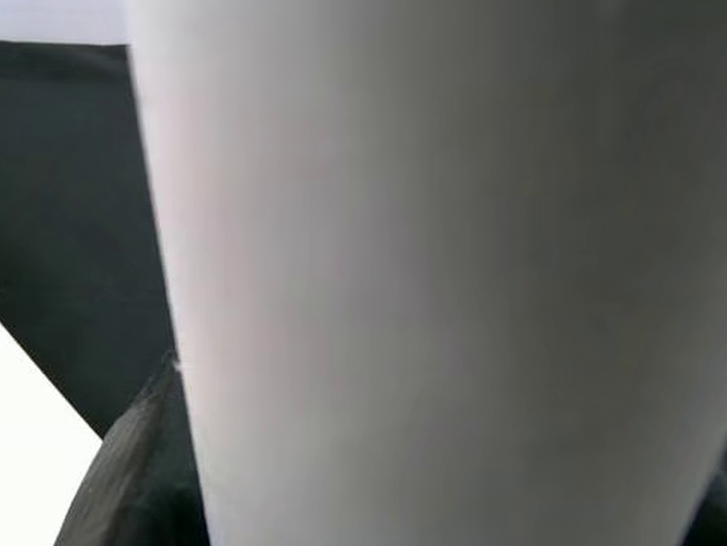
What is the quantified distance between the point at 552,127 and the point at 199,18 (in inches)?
1.14

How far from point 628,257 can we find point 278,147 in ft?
0.095

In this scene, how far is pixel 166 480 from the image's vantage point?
0.197 feet

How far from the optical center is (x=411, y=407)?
0.177ft

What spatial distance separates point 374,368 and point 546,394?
1.5cm

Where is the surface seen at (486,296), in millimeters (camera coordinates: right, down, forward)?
(10, 2, 50)

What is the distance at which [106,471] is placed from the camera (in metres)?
0.061

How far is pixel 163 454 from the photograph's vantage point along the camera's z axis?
61mm

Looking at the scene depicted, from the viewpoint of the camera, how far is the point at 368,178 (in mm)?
46

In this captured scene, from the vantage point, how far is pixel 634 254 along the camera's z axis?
49 millimetres

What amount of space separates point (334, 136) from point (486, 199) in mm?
12

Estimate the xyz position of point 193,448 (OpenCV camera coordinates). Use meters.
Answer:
(-0.017, 0.018, 0.063)

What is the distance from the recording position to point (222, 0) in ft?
0.150

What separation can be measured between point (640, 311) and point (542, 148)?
0.055ft

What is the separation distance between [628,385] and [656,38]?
0.094 feet

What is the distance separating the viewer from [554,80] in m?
0.043

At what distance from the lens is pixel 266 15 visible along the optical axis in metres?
0.044

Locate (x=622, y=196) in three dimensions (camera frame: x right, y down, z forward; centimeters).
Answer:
(2.0, -0.6, 4.7)
